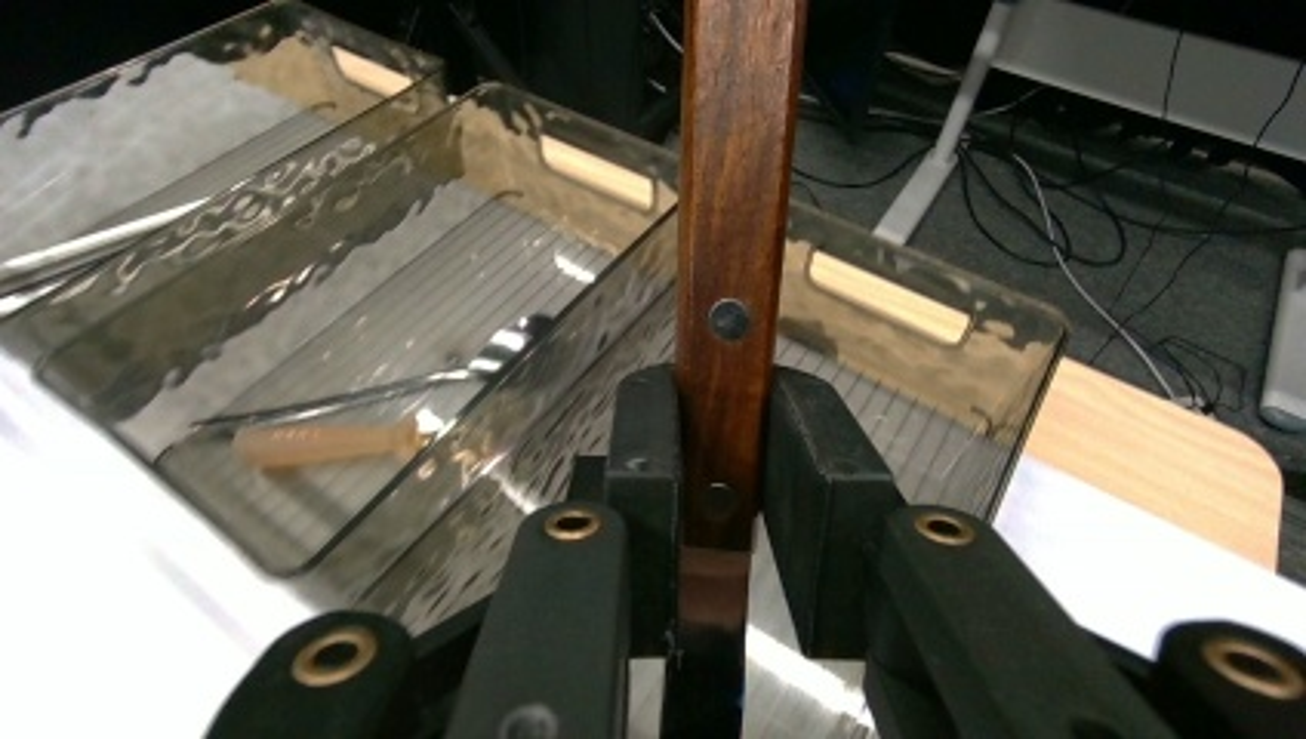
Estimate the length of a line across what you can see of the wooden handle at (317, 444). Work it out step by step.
Real size ≈ 8.0 cm
Endpoints: (236, 450), (420, 438)
Size in pixels = √((420 - 236)² + (450 - 438)²) = 184 px
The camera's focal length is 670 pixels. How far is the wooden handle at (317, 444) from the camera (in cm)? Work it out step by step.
Distance from the camera = focal length × real size / size in pixels = 670 × 8.0 / 184 = 29.1 cm
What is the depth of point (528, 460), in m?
0.255
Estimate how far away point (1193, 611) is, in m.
0.278
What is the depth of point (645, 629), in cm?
7.1
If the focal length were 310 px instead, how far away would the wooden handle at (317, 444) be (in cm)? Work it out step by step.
Distance from the camera = focal length × real size / size in pixels = 310 × 8.0 / 184 = 13.5 cm
